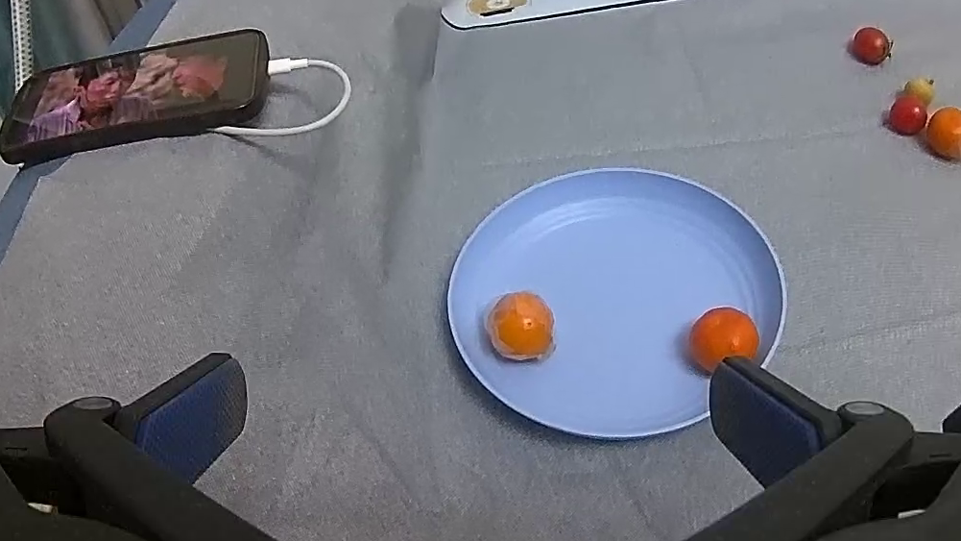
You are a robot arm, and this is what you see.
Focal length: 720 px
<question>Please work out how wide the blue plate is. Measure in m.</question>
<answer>0.194</answer>
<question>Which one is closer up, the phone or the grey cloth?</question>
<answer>grey cloth</answer>
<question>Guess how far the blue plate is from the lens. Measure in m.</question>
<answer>0.460</answer>
